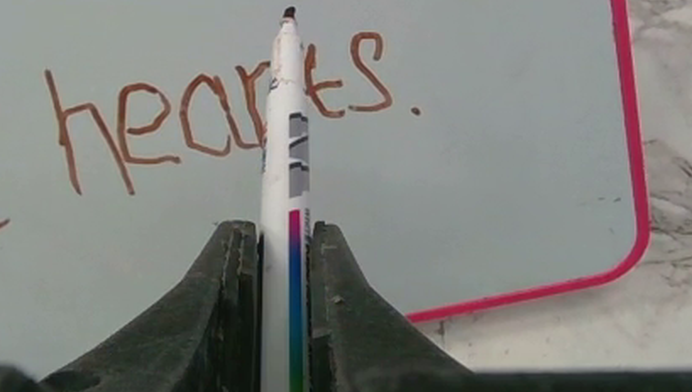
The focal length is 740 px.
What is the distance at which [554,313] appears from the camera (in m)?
0.367

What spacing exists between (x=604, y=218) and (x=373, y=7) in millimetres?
138

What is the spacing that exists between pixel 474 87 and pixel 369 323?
0.220m

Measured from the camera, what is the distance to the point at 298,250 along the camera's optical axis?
136mm

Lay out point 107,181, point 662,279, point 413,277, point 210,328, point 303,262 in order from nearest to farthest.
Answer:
point 210,328 → point 303,262 → point 107,181 → point 413,277 → point 662,279

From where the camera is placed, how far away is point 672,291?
361mm

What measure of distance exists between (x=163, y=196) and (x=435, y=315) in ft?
0.448

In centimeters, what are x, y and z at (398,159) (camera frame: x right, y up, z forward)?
(2.2, 1.6, 31.2)

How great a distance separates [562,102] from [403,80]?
66mm

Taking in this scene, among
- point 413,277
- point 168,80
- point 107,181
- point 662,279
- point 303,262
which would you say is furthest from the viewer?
point 662,279

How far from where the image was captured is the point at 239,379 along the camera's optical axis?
100 millimetres

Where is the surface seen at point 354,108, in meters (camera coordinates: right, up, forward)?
(0.003, 0.036, 0.302)

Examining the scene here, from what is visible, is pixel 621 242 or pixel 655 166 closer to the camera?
pixel 621 242

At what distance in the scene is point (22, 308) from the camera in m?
0.345

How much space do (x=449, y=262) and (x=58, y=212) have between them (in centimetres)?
17.6

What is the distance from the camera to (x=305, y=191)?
0.152m

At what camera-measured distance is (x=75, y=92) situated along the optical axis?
298mm

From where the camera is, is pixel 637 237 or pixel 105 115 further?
pixel 637 237

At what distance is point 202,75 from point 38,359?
0.171 metres

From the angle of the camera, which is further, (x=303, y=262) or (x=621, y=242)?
(x=621, y=242)

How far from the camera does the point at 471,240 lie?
0.330 meters

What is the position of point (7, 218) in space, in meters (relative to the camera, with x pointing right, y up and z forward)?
(-0.152, -0.010, 0.324)

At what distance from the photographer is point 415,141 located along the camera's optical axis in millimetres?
309
